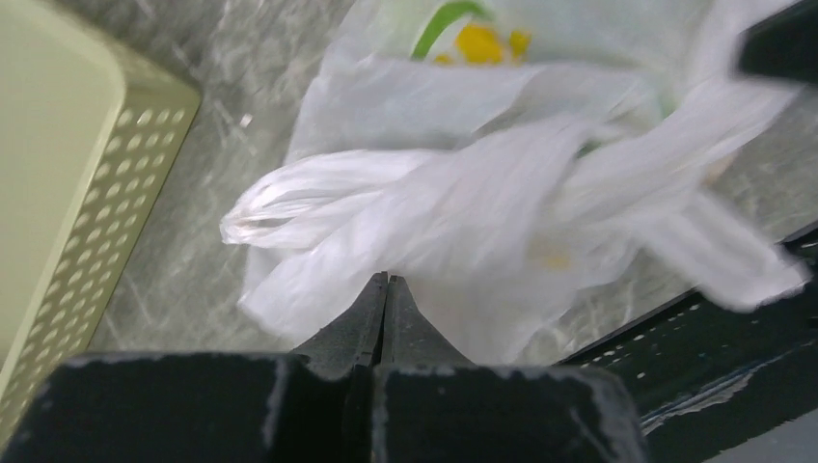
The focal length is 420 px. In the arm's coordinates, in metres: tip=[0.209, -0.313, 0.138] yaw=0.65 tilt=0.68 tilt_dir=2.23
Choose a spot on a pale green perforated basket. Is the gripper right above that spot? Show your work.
Pale green perforated basket: pixel (68, 164)
Going straight down, the gripper lands at: (401, 221)
Error right in the image ~ -0.220 m
Error up in the image ~ 0.035 m
Image right, in the arm's axes = (cos(yaw), sin(yaw)) = (cos(0.65), sin(0.65)) = (0.796, 0.605)
Image up, in the arm's axes = (-sin(yaw), cos(yaw)) = (-0.605, 0.796)
Move = error right * image right + error up * image up = -0.220 * (0.796, 0.605) + 0.035 * (-0.605, 0.796) = (-0.196, -0.105) m
New position = tip + move = (0.209, -0.313) + (-0.196, -0.105) = (0.013, -0.418) m
Length of the move = sqrt((-0.196)**2 + (-0.105)**2) = 0.222 m
Lined up (within 0.02 m)? 0.222 >= 0.02, so no
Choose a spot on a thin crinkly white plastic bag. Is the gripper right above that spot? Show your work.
Thin crinkly white plastic bag: pixel (482, 183)
Going straight down, the gripper lands at: (401, 221)
Error right in the image ~ 0.031 m
Error up in the image ~ 0.036 m
Image right, in the arm's axes = (cos(yaw), sin(yaw)) = (cos(0.65), sin(0.65)) = (0.796, 0.605)
Image up, in the arm's axes = (-sin(yaw), cos(yaw)) = (-0.605, 0.796)
Move = error right * image right + error up * image up = 0.031 * (0.796, 0.605) + 0.036 * (-0.605, 0.796) = (0.003, 0.047) m
New position = tip + move = (0.209, -0.313) + (0.003, 0.047) = (0.212, -0.266) m
Length of the move = sqrt(0.003**2 + 0.047**2) = 0.047 m
Lined up (within 0.02 m)? 0.047 >= 0.02, so no
